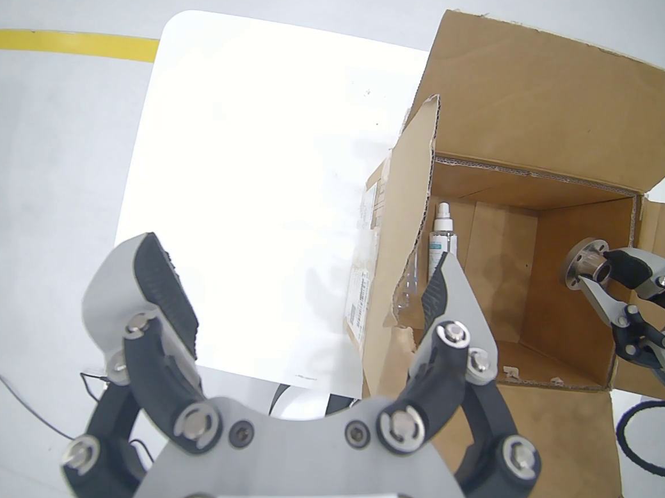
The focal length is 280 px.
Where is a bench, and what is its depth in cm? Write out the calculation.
Pixel: (245, 195)
Endpoints: (226, 371), (295, 26)
Size in the image = sqrt((295 - 226)^2 + (371 - 26)^2) = 352 px
Actual size: about 59.3 cm
Depth = focal length * actual size / size in the image = 280 * 59.3 / 352 = 47.2 cm
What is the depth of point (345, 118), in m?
0.448
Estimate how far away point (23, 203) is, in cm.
107.6
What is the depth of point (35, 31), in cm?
107.4
